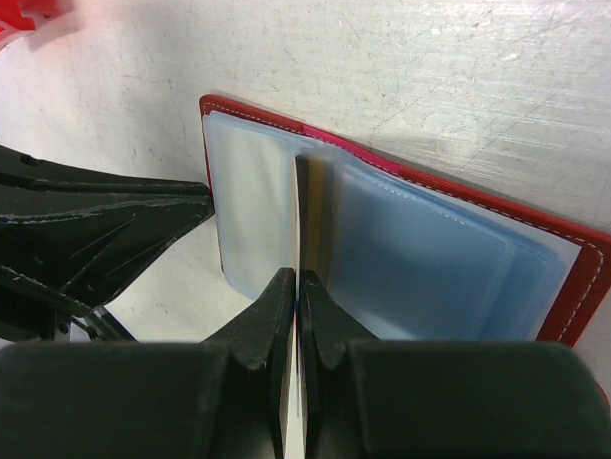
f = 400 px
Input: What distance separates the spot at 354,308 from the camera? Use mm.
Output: around 161 millimeters
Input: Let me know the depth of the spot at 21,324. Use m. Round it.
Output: around 0.17 meters
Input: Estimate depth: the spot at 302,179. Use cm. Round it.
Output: around 15 centimeters
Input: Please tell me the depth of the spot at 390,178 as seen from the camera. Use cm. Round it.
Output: around 12 centimeters
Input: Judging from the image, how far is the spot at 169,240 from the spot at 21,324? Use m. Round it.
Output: around 0.07 meters
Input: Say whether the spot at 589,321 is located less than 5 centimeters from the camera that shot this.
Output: no
